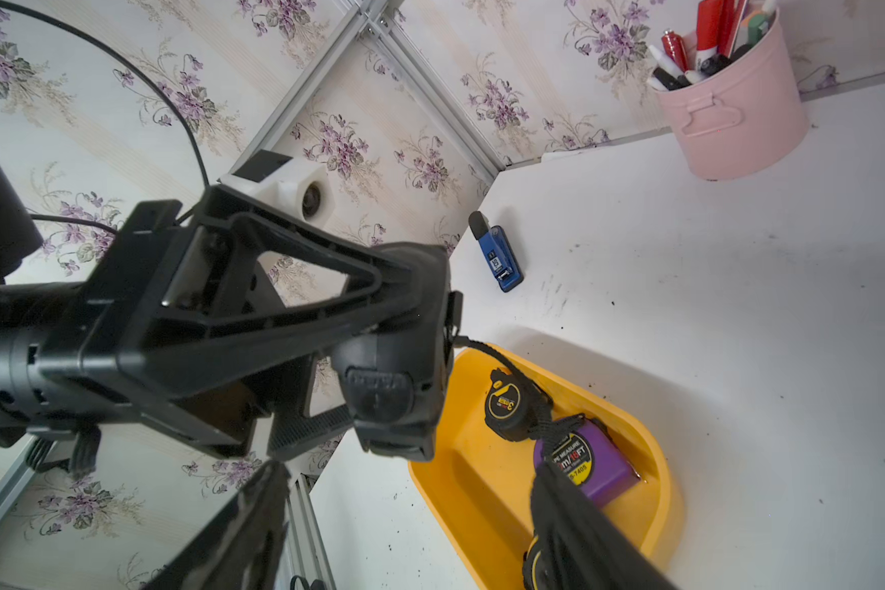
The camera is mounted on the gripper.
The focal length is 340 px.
[request] Give the distance from the end effector fingertips to the pink pen cup @ <734, 115>. (in cm)
[reply] Roughly 41.8 cm
[request] how far left-right is the blue stapler @ <498, 257> relative to the hand
(in cm)
[reply] Right: 14.1 cm
[request] Still short of the blue stapler @ <498, 257> after the jaws advance 90 cm straight ahead? True or false?
[reply] False
